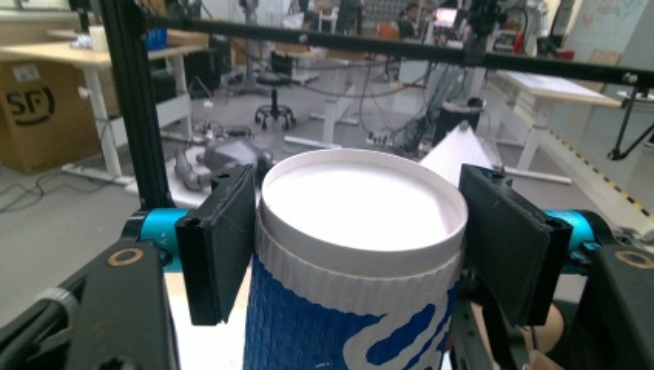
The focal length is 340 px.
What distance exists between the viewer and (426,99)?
2.901 m

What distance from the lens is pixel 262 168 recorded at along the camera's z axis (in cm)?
200.5

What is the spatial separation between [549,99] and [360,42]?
6.471 feet

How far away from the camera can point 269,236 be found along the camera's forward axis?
8.5cm

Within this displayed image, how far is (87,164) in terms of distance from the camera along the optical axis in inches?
83.75

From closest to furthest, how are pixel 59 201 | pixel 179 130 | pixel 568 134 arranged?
1. pixel 59 201
2. pixel 179 130
3. pixel 568 134

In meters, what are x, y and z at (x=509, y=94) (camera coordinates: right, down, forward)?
(1.651, -0.816, 3.012)

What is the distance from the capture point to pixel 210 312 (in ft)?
0.241

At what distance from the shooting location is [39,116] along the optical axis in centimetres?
194.3

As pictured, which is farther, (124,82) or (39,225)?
(39,225)

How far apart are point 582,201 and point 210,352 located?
271.2 centimetres

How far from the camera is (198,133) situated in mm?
2759

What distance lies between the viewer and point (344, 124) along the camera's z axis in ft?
10.576

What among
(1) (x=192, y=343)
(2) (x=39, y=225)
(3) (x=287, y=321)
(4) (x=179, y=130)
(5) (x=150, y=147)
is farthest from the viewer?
(4) (x=179, y=130)

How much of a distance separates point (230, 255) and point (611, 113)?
4932mm

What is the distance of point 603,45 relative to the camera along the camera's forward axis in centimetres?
526.9

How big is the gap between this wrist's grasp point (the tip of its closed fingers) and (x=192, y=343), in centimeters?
46.6

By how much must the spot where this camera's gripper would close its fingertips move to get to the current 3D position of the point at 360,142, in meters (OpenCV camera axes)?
(0.271, -0.368, 2.751)

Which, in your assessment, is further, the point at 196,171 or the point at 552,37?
the point at 552,37

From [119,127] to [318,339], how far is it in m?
2.212

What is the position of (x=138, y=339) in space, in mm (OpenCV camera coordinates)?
(-27, 22, 47)

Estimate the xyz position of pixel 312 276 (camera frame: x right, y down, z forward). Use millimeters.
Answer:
(-3, 21, 77)

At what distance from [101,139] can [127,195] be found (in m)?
0.360

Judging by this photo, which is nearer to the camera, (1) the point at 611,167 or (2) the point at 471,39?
(2) the point at 471,39

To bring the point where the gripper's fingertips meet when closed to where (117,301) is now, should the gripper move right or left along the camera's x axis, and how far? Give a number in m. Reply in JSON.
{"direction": "left", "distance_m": 0.044}

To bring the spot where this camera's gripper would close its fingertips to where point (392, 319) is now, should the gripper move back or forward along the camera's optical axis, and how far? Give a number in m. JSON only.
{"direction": "back", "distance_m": 0.035}

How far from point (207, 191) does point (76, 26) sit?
1726mm
